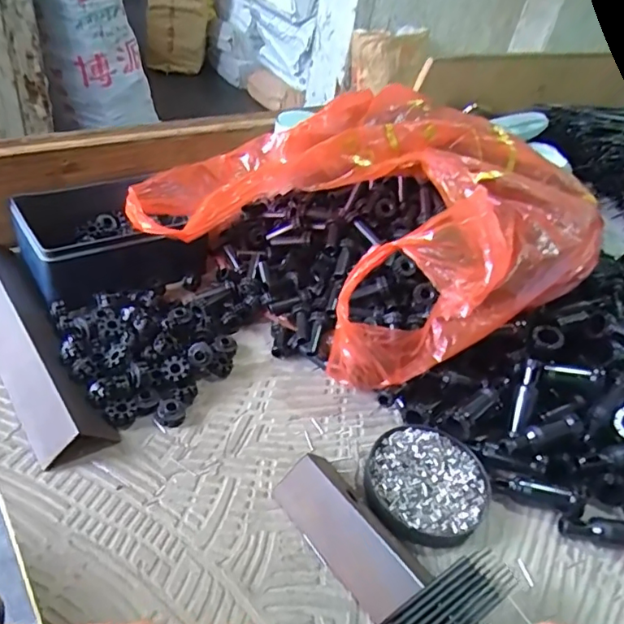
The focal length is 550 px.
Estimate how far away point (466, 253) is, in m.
0.41
